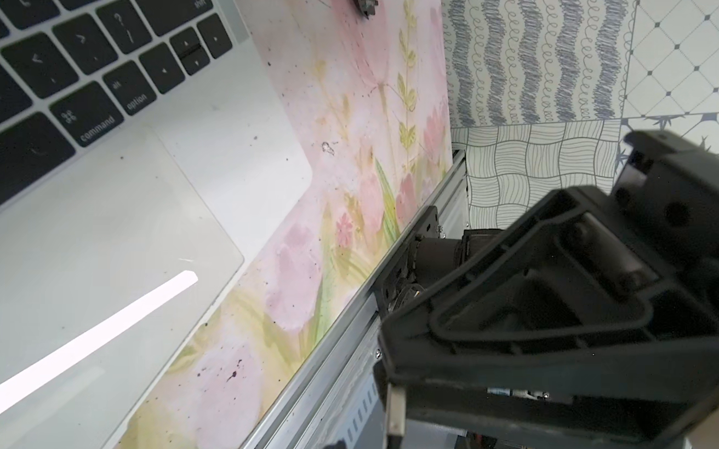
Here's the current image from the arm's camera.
* **distance camera to pixel (679, 327):** 8.5 centimetres
* **distance from camera to pixel (627, 45):** 52.8 centimetres
* **estimated 3D distance, pixel (393, 448) to pixel (708, 81):** 68.6 centimetres
* **farthest of pixel (321, 432) and pixel (708, 81):** Pixel (708, 81)
* **pixel (393, 448)-to-pixel (74, 59) depth gap:** 7.2 centimetres
* **est. distance pixel (153, 316) to pixel (74, 59):** 10.7 centimetres
* **true distance pixel (321, 432) to pixel (627, 45):** 63.9 centimetres
* **estimated depth of pixel (153, 316):** 19.4 centimetres
